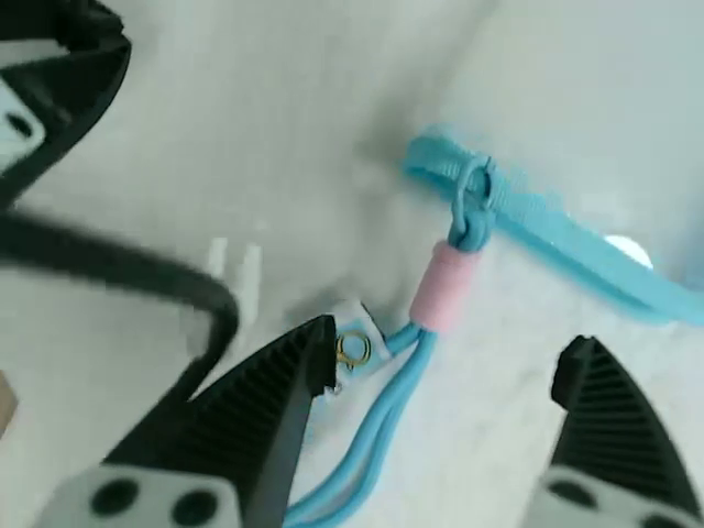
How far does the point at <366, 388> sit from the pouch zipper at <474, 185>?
8.1 cm
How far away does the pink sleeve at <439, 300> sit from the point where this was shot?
16.8 cm
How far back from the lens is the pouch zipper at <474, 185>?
16.4 cm
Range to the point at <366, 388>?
17.8 cm
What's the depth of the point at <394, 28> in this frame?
17.4 cm
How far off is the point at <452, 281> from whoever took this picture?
16.6 cm
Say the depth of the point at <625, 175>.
18.5 cm
